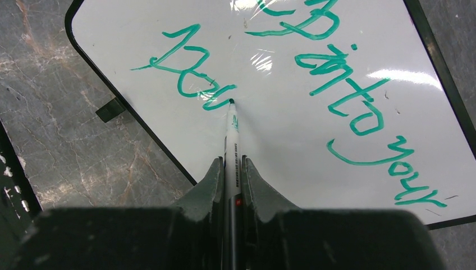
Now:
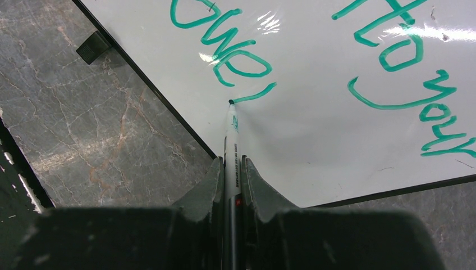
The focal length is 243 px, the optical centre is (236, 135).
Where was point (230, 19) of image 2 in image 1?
[227, 92]
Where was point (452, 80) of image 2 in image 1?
[410, 143]
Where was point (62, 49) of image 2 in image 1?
[82, 109]
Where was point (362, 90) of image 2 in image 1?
[339, 149]
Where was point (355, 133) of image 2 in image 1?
[336, 184]
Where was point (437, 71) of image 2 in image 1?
[397, 137]
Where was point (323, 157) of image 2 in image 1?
[311, 205]
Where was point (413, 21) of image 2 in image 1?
[372, 99]
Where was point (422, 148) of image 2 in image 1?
[395, 198]
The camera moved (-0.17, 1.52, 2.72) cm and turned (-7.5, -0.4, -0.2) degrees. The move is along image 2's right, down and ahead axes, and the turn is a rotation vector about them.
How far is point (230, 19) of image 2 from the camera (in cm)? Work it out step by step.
Same point in image 1: (227, 92)
Lens distortion: small
With the camera's turn undone = (227, 92) rotated by (7.5, 0.4, 0.2) degrees = (229, 58)
Parallax in y = 58 − 19 = 39 px
Pixels from centre = 58 − 135 = -77 px
Depth = (focal length × move down − pixels from centre × move ahead) ÷ parallax = (243 × 1.52 − (-77) × 2.72) ÷ 39 = (369.36 − (-209.44)) ÷ 39 = 578.8 ÷ 39 = 14.8 cm
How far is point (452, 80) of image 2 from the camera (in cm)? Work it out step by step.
Same point in image 1: (410, 143)
Lens distortion: small
With the camera's turn undone = (410, 143) rotated by (7.5, 0.4, 0.2) degrees = (413, 112)
Parallax in x = 413 − 452 = -39 px
Pixels from centre = 413 − 236 = 177 px
Depth = (focal length × move right − pixels from centre × move ahead) ÷ parallax = (243 × (-0.17) − 177 × 2.72) ÷ (-39) = (-41.31 − 481.44) ÷ (-39) = -522.75 ÷ (-39) = 13.4 cm
